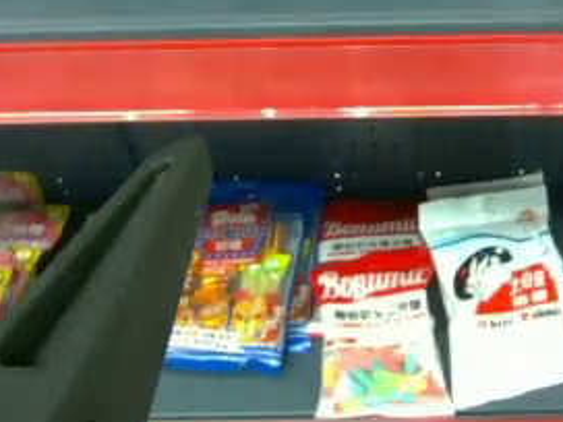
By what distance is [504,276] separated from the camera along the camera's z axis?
2.153 feet

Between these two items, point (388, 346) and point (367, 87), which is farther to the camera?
point (388, 346)

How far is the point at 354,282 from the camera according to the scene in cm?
68.6

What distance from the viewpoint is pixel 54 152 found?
862 millimetres

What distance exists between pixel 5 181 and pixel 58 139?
91mm

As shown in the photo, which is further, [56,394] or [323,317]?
[323,317]

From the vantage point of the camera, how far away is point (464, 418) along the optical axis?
617 millimetres

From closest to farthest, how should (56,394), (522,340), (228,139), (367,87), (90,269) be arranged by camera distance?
(56,394) → (90,269) → (367,87) → (522,340) → (228,139)

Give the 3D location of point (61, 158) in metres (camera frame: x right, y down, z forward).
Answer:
(-0.251, -0.062, 0.864)

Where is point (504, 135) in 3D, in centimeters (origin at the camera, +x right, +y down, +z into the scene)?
(25.0, -8.5, 73.6)

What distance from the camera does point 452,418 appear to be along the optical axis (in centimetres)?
61.9

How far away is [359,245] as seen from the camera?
73.6 cm

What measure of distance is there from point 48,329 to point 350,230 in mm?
681

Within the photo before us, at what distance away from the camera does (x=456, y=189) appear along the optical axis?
2.429ft

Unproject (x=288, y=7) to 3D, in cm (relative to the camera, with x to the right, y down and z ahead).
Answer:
(0.4, -10.4, 35.0)

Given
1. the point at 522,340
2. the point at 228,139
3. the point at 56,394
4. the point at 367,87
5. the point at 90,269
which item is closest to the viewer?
the point at 56,394

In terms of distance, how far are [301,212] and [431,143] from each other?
0.546 ft

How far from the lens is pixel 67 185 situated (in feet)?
2.913

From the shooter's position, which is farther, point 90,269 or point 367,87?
point 367,87

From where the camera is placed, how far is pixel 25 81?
36.7 centimetres

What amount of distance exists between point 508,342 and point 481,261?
0.087 m

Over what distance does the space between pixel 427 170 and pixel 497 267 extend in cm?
16.7

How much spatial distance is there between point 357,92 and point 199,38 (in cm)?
8.1
